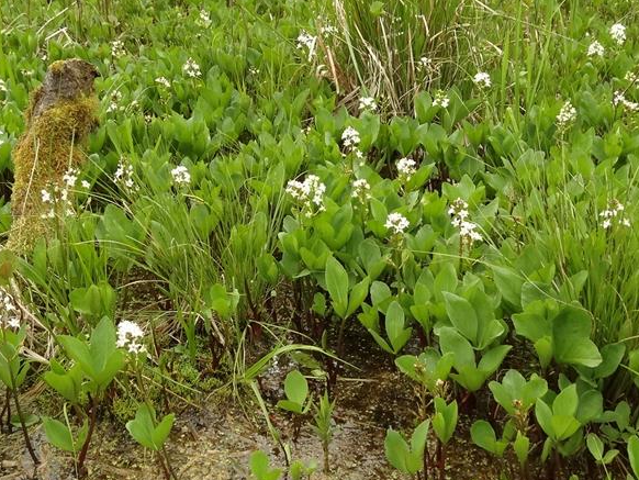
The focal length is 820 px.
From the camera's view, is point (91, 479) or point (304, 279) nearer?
point (91, 479)

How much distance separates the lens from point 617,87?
377cm

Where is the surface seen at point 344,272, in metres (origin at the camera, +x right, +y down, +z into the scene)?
(0.07, 0.09, 2.39)

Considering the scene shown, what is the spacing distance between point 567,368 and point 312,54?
2.13 meters

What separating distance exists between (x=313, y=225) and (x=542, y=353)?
83 cm

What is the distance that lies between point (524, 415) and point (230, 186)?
53.7 inches

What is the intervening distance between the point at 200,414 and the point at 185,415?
1.7 inches

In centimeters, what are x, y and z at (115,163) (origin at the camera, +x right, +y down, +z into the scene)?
(-82, -31, 324)

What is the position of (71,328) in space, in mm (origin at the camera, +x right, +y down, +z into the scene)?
(-716, 255, 2358)

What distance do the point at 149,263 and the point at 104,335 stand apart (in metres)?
0.60

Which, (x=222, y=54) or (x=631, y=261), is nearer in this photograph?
(x=631, y=261)

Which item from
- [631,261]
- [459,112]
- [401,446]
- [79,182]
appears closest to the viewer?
[401,446]

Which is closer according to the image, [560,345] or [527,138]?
[560,345]

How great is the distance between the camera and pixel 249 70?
401 cm

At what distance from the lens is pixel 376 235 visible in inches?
105

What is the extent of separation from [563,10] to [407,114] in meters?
1.55

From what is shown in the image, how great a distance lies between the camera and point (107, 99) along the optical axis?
3550mm

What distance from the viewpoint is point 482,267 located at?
252cm

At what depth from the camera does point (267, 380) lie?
246 cm

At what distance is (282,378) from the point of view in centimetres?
248

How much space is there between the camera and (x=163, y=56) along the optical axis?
3.97 m

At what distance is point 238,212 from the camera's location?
9.24ft

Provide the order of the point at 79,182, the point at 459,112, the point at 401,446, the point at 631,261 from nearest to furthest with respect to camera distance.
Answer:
1. the point at 401,446
2. the point at 631,261
3. the point at 79,182
4. the point at 459,112
